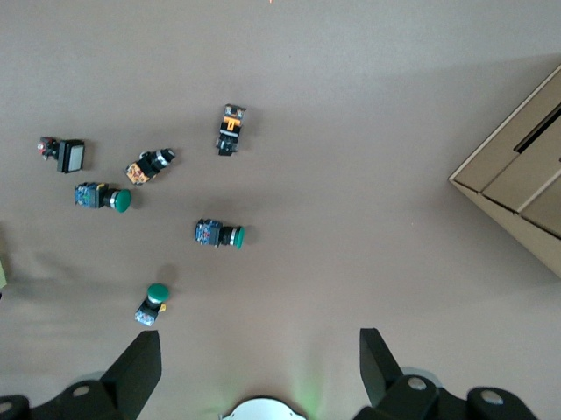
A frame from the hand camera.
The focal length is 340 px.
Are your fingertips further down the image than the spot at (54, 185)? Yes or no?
Yes.
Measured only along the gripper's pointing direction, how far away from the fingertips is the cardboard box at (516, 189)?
Approx. 0.254 m.
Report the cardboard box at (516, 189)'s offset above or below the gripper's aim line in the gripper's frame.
Up 0.057 m.
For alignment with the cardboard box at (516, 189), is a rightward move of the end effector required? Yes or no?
Yes.
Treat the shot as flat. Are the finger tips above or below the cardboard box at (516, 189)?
Below.
